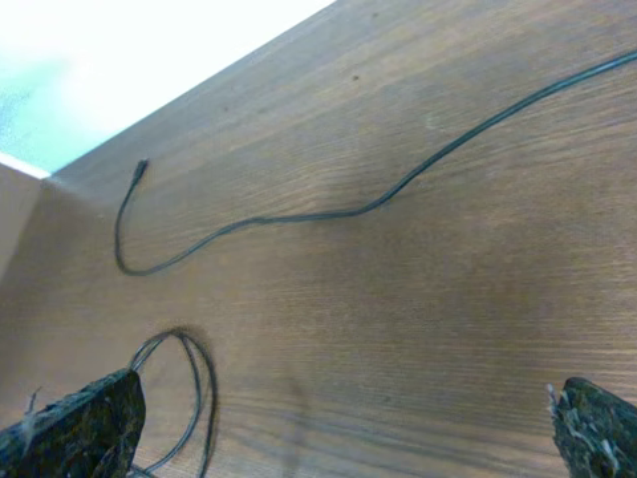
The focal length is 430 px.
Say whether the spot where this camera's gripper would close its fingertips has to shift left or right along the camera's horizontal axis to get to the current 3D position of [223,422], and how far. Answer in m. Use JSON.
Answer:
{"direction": "left", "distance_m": 0.075}

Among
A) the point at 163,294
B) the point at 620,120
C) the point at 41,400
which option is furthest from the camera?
the point at 41,400

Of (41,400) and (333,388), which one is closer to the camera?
(333,388)

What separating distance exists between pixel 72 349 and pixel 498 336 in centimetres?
50.7

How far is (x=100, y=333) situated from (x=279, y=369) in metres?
0.297

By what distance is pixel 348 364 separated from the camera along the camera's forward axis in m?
0.260

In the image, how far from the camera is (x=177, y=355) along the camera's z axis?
383mm

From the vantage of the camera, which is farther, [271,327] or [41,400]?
[41,400]

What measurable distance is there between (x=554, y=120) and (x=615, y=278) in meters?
0.096

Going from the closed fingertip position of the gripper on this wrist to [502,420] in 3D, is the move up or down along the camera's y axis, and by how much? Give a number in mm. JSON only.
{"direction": "down", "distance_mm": 48}

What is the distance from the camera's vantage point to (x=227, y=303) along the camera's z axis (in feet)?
1.190

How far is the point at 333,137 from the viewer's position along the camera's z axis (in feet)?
1.154

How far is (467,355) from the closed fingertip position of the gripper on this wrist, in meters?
0.138

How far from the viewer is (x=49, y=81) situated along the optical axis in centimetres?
64.5

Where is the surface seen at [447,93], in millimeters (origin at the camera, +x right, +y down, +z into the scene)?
(88, -99, 287)

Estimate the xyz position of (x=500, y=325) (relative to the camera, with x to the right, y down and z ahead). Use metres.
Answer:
(0.090, 0.043, 0.206)

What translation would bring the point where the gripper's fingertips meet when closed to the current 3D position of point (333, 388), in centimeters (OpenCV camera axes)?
(0.2, 5.5, 16.5)

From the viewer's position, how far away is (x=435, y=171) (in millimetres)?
269

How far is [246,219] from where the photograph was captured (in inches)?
15.41

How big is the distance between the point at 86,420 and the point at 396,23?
0.363 meters

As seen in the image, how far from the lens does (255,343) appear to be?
1.055 ft

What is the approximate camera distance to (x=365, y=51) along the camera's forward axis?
36.7cm

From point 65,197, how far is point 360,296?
709mm

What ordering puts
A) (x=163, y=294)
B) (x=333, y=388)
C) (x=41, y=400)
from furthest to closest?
(x=41, y=400), (x=163, y=294), (x=333, y=388)

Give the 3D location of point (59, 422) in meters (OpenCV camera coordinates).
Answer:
(-0.041, 0.029, 0.072)

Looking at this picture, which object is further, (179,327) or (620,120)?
(179,327)

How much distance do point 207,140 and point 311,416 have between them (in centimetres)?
34.8
